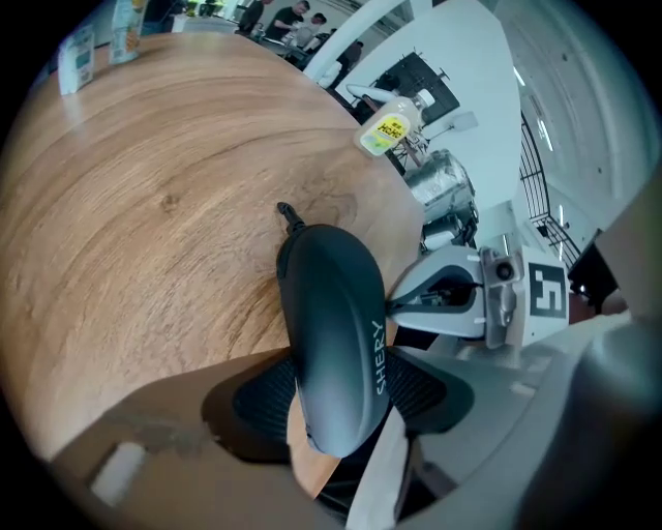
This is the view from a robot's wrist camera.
Depth of pixel (224, 275) from the viewer? Report lengths in cm.

9.7cm

Going by depth from the camera, is pixel (301, 198) the nearer one relative to pixel (207, 200)?

no

Is pixel (324, 271) in front of pixel (349, 130), as seen from the camera?

yes

How far would I have to move to get from pixel (323, 260) to pixel (324, 271) in a straight line? Report lengths in cm.

0.6cm

What depth does the camera see pixel (443, 202) at? Report lengths in cm.

165.8cm

what is distance of pixel (323, 260) to the camera
Report lengths in cm.

7.7cm

